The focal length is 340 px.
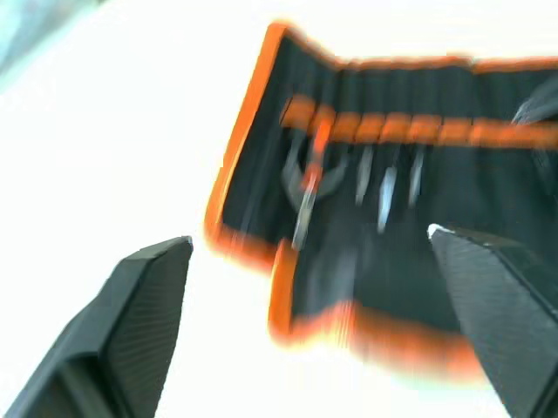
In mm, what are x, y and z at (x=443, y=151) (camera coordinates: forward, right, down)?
(195, 94, -32)

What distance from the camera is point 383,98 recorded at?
21.7 cm

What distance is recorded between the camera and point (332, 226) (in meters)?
0.178

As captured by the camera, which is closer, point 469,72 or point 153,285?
point 153,285

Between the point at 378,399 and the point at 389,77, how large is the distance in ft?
0.622

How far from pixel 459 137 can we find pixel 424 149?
0.022m

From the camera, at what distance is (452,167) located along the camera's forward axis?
19.0 centimetres

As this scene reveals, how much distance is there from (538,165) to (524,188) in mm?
17

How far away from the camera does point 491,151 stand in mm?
192

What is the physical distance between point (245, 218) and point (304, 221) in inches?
1.25

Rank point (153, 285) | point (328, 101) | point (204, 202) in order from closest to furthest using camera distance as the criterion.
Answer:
1. point (153, 285)
2. point (204, 202)
3. point (328, 101)

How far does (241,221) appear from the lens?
0.169m

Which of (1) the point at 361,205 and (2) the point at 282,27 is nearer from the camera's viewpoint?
(1) the point at 361,205

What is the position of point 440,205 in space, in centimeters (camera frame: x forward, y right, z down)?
(18.0, 8.6, -0.1)

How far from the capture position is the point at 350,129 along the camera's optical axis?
20.8 centimetres

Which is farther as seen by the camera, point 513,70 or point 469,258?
point 513,70

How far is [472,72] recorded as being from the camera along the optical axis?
0.712ft

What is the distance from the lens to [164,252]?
0.264 feet

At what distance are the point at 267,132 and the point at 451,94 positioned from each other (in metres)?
0.117

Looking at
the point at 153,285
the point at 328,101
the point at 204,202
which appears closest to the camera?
the point at 153,285

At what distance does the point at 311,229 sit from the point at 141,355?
12.1 cm

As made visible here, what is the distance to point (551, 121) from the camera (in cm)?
19.3

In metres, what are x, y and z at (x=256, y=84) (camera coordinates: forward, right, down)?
(0.210, -0.013, -0.075)
